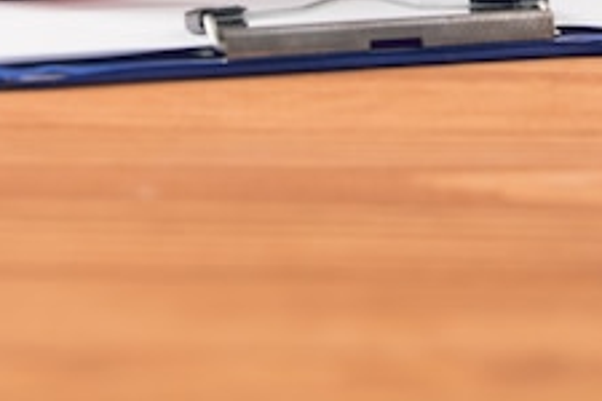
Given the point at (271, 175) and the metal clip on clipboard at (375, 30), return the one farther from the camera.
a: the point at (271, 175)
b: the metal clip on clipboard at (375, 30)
b

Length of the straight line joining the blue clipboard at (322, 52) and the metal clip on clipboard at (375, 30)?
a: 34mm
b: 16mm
b

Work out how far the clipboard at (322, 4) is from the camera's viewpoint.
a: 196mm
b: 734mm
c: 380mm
b

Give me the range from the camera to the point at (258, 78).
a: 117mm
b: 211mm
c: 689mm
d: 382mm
c

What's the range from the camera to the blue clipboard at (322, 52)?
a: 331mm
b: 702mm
b

